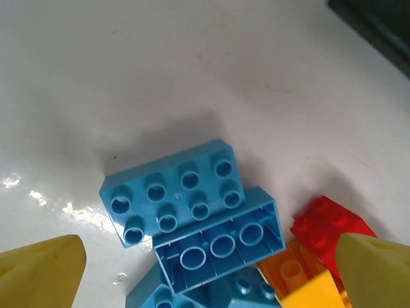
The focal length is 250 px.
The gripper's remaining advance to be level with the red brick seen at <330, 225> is forty-one millimetres.
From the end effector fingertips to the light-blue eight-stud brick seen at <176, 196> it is thirty-two millimetres.
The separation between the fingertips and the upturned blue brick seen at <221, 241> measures forty millimetres.
